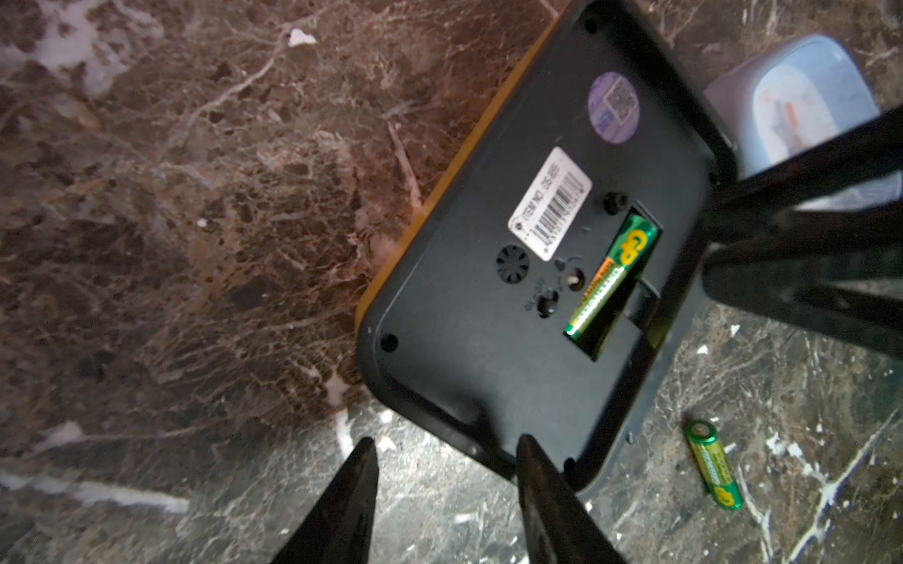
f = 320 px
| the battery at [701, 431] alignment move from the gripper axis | right: 13.8 cm and down: 5.9 cm |
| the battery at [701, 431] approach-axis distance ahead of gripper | 5.3 cm |
